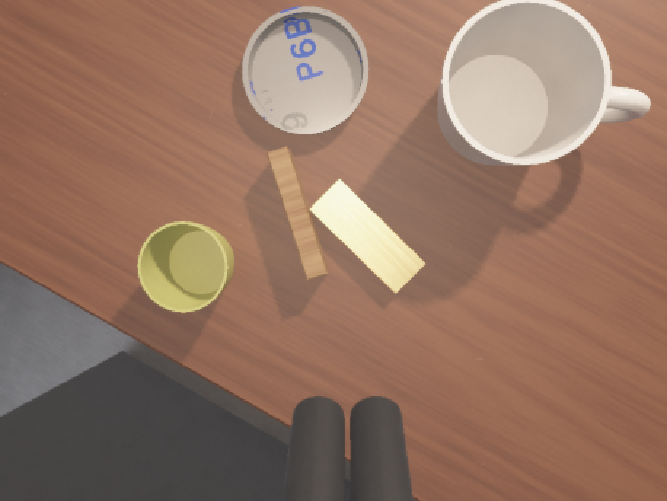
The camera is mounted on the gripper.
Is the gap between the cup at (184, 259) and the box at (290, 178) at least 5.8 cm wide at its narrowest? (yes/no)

No.

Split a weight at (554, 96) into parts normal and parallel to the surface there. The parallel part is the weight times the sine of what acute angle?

83°.

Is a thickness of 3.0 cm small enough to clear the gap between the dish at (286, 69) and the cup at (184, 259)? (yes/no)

Yes.

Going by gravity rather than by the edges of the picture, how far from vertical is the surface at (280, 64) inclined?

90°.

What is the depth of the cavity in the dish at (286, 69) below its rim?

0.9 cm.

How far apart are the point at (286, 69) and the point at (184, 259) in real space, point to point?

12.1 cm.

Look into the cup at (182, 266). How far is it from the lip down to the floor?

3.5 cm.

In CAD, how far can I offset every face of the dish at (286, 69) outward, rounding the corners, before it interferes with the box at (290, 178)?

0.9 cm.

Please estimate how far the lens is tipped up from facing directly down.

4°.

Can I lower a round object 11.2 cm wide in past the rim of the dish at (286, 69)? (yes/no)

No.

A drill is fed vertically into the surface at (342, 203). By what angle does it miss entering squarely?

0°.

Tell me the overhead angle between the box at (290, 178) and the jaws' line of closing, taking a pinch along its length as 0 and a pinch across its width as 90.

73°.

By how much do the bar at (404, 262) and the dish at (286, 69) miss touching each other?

2.7 cm.

